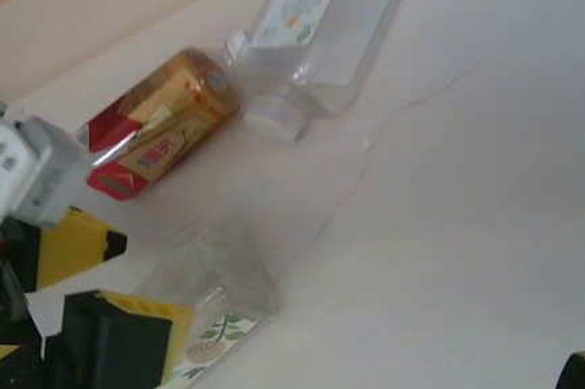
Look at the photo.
A curtain drawn across the picture starting from the right side would cover which first, the brown-labelled bottle near column 157, row 131 or the white-labelled bottle near column 326, row 10? Format: JSON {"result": "the white-labelled bottle"}
In pixel coordinates where y counts downward from the top row, which of the white-labelled bottle near column 326, row 10 or the brown-labelled bottle near column 157, row 131 has the smaller y value? Format: JSON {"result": "the white-labelled bottle"}
Approaching the white-labelled bottle near column 326, row 10 to sweep it over to the brown-labelled bottle near column 157, row 131: come at it from the left or right, in camera terms? Format: JSON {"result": "right"}
